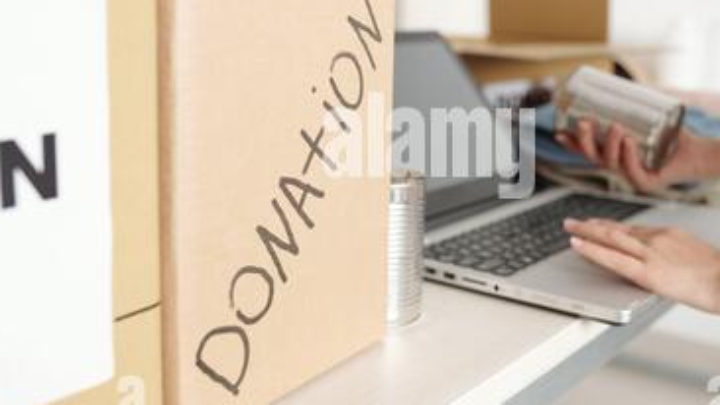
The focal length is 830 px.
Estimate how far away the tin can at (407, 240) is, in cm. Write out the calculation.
Opposite edges: (407, 173), (403, 326)
Physical size ~ 11.2 cm
Size in the image = sqrt((407 - 403)**2 + (326 - 173)**2) = 153 px
Depth = focal length * physical size / size in the image = 830 * 11.2 / 153 = 60.8 cm
